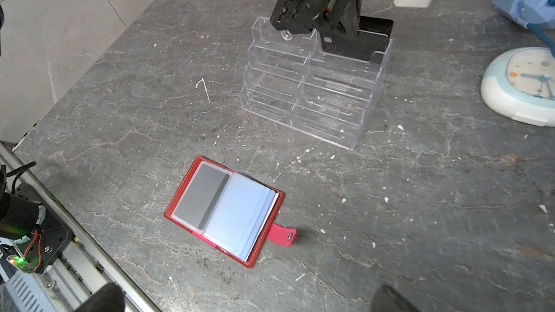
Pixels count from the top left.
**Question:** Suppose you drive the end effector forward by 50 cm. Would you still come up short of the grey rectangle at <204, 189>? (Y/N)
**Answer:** N.

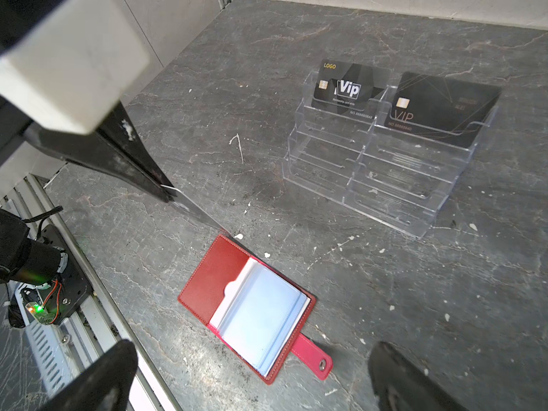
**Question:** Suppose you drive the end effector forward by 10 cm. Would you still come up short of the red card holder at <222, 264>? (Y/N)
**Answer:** Y.

